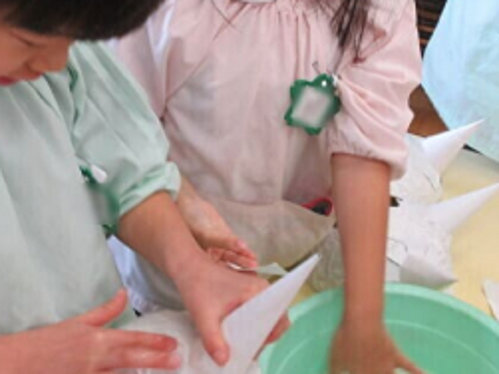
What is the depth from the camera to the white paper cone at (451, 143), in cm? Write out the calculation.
Opposite edges: (481, 120), (437, 173)
Real size parallel to the image plane ~ 9.9 cm
Size in the image = sqrt((481 - 437)**2 + (173 - 120)**2) = 69 px
Focal length ~ 760 px
Distance = focal length * real size / size in the image = 760 * 9.9 / 69 = 109.0 cm
